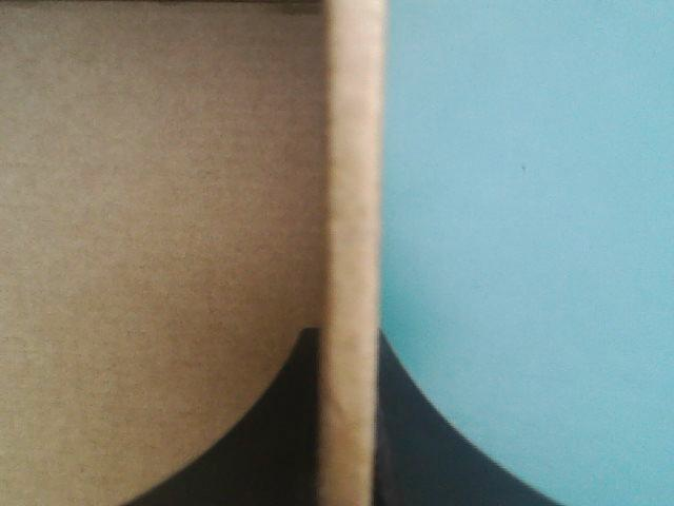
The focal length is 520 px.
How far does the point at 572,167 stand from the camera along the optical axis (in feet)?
0.849

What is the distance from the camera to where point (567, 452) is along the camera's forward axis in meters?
0.258

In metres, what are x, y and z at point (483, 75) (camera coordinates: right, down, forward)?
(0.074, -0.076, 0.261)

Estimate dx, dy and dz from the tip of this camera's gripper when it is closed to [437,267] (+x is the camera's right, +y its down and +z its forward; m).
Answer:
(0.050, -0.013, 0.140)

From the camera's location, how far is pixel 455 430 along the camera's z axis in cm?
7.8

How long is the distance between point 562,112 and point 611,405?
146mm

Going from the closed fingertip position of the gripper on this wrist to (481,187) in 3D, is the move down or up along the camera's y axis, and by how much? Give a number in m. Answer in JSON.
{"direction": "up", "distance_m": 0.053}

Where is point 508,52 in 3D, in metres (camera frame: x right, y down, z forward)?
(0.086, -0.088, 0.260)

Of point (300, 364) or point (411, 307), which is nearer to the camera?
point (300, 364)

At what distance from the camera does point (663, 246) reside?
0.841 feet

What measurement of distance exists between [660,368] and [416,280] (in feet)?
0.410

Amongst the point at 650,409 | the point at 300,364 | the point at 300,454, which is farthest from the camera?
the point at 650,409

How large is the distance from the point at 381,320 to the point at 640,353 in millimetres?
127

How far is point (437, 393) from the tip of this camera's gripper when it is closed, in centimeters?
15.7

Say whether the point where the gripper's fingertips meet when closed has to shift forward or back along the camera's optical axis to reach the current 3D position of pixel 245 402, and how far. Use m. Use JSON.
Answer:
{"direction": "forward", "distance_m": 0.036}

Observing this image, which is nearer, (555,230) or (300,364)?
(300,364)

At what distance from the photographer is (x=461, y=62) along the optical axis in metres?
0.262

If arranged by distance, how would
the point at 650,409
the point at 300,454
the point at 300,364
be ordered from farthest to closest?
the point at 650,409
the point at 300,364
the point at 300,454

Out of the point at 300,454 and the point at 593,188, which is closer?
the point at 300,454

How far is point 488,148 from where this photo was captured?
0.261 meters

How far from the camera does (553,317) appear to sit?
10.20 inches

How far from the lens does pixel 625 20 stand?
0.257 m

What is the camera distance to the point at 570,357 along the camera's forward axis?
0.848ft

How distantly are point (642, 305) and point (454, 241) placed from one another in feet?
0.314

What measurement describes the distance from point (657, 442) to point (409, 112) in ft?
0.664

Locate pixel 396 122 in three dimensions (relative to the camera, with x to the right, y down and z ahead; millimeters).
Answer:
(31, -54, 264)
